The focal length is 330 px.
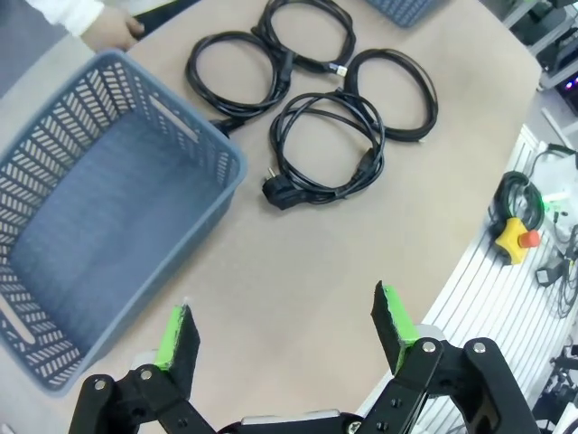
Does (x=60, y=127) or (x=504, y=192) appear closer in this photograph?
(x=60, y=127)

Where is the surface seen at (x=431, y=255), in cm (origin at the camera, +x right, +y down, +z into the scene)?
(20.6, 4.9, 44.6)

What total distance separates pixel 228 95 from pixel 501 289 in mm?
682

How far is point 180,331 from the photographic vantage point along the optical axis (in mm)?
118

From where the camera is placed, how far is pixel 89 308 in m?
0.345

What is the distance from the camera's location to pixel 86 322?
341mm

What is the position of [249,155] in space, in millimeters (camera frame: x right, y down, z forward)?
(-52, -88, 423)

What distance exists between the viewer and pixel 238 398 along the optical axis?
36.4cm

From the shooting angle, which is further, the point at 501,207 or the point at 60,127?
the point at 501,207

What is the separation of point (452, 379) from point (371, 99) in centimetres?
46.0

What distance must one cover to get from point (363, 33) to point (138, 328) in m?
0.577

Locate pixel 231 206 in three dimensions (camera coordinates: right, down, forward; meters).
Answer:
(-0.073, -0.019, 0.406)

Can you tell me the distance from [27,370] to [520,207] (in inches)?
37.53

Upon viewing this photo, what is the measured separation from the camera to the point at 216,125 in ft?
1.303

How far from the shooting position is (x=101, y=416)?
7.2 centimetres

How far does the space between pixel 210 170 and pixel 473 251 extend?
1.841ft

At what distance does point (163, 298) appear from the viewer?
1.214ft

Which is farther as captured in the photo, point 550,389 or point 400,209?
point 550,389

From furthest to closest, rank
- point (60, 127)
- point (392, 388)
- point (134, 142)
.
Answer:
1. point (134, 142)
2. point (60, 127)
3. point (392, 388)

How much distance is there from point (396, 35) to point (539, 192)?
0.526 m

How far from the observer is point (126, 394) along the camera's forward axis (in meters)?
0.086

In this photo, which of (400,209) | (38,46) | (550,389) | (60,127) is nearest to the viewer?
(60,127)

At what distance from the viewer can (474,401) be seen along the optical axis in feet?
0.265
